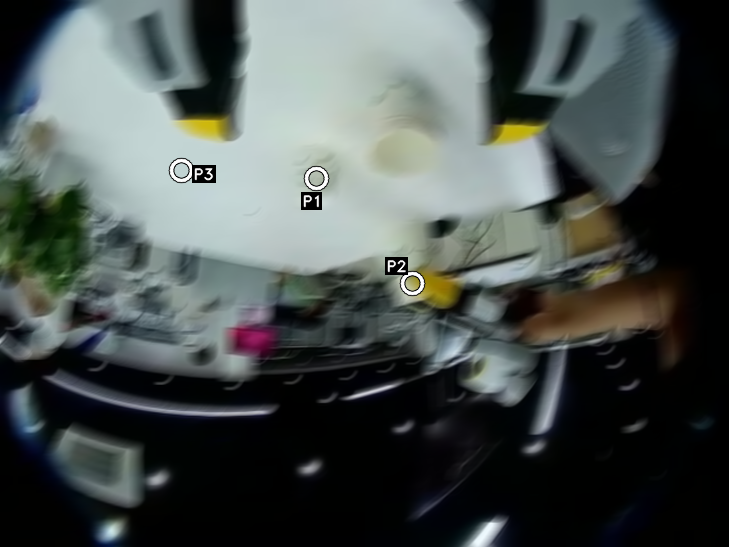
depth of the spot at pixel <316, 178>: 33.2 centimetres
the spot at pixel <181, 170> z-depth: 35.6 centimetres
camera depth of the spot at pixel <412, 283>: 23.3 centimetres
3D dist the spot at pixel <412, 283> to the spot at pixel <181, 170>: 46.9 centimetres
